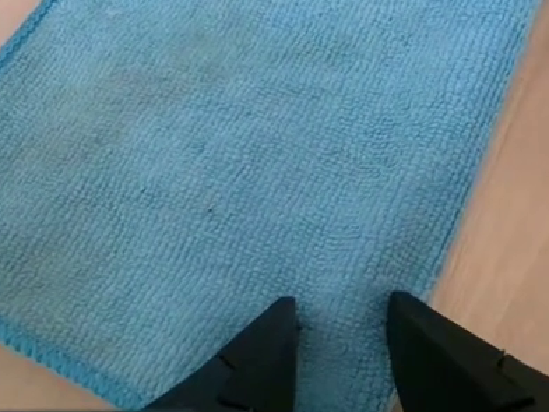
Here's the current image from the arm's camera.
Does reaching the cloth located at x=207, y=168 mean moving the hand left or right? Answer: left
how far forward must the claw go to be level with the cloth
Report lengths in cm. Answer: 2.3 centimeters
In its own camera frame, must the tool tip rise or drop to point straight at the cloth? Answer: up
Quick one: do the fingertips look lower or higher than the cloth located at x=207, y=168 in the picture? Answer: lower
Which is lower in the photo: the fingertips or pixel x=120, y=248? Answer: the fingertips
